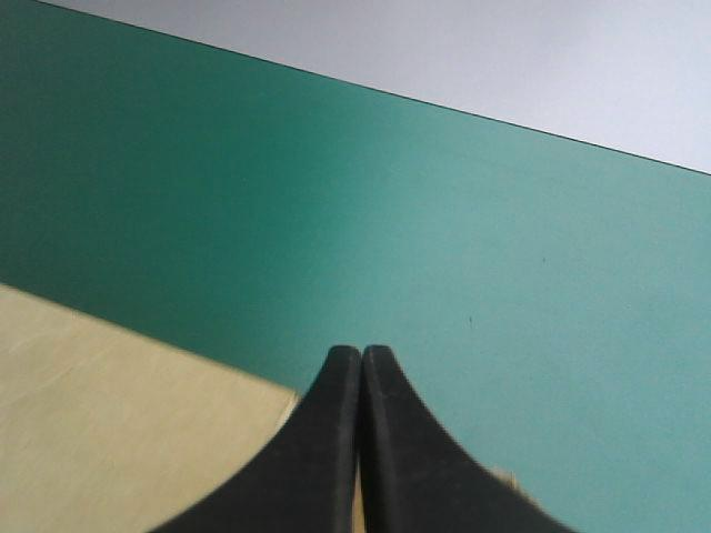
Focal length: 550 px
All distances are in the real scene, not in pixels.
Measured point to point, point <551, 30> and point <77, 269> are 0.512 m apart.
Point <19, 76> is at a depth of 0.613 m.
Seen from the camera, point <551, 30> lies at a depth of 0.566 m.
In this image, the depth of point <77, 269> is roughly 0.485 m.
